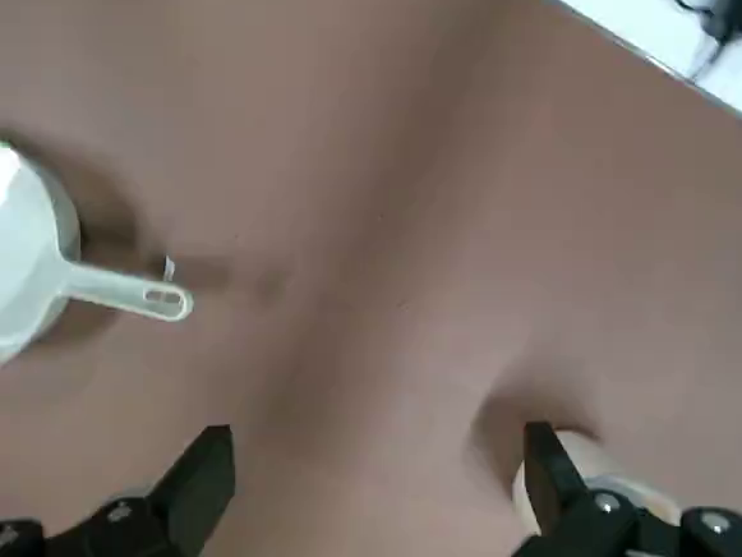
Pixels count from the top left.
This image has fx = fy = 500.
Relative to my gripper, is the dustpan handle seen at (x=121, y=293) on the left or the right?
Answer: Left.
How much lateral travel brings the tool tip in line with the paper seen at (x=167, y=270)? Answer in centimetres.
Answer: Left: 24.8 centimetres.
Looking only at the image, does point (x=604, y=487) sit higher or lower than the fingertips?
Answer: Lower.
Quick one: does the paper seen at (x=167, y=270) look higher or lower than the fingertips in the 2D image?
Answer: Higher.
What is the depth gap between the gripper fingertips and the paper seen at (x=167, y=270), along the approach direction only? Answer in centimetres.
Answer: 36.3 centimetres.
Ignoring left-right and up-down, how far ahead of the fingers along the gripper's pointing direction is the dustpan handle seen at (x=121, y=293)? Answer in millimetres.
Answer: 341 millimetres.
